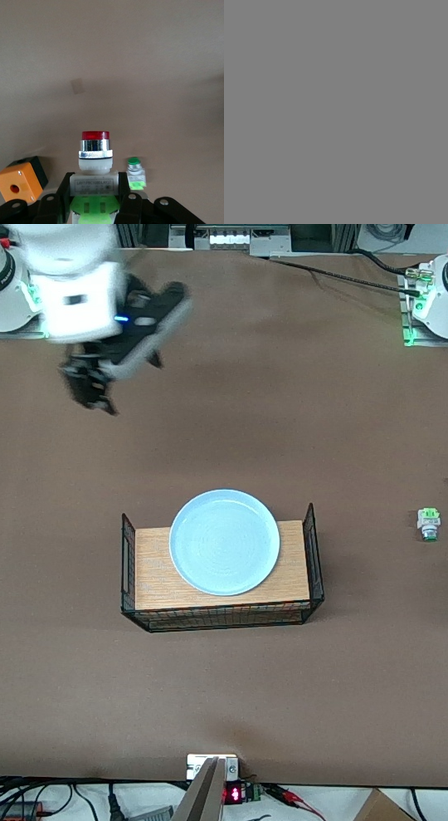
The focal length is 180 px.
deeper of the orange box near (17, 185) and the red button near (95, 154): orange box
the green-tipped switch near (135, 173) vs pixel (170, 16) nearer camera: pixel (170, 16)
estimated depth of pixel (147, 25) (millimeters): 324
